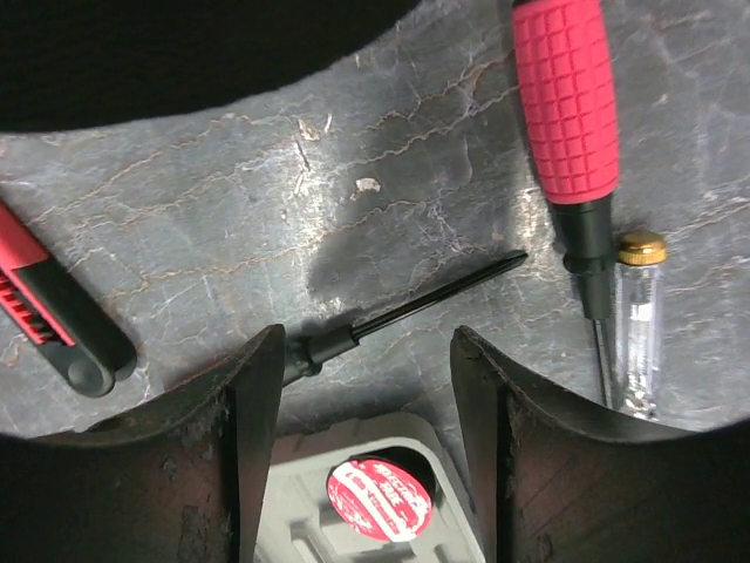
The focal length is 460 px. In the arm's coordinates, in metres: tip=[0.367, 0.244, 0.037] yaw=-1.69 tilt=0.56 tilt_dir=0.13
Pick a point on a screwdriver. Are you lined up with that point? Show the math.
Screwdriver: pixel (308, 352)
Where the gripper would land: (374, 314)
Offset right in the image ≈ -0.024 m
Offset up in the image ≈ -0.013 m
Image right, in the arm's axes = (cos(yaw), sin(yaw)) = (cos(-1.69), sin(-1.69)) = (-0.119, -0.993)
Image up, in the arm's axes = (-sin(yaw), cos(yaw)) = (0.993, -0.119)
Move = offset right × image right + offset up × image up = -0.024 × (-0.119, -0.993) + (-0.013) × (0.993, -0.119) = (-0.010, 0.025) m
Goal = tip + move = (0.367, 0.244) + (-0.010, 0.025) = (0.357, 0.269) m
Distance to move = √((-0.010)² + 0.025²) = 0.027 m
Lined up (within 0.02 m)? 0.027 ≥ 0.02, so no
